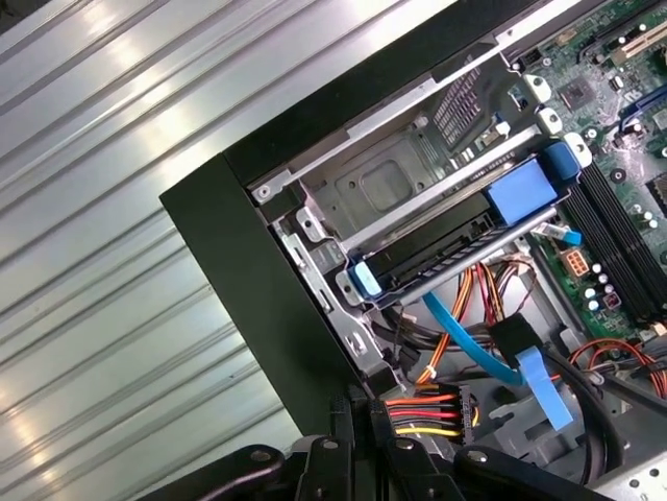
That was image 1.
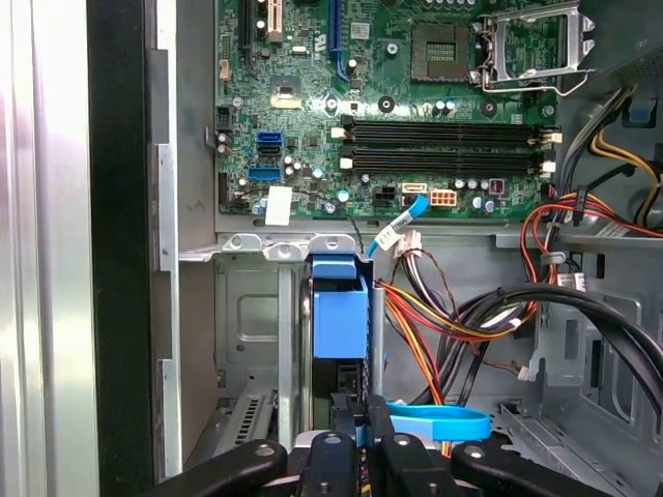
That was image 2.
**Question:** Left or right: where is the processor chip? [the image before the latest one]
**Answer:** right

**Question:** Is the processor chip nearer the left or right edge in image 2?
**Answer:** right

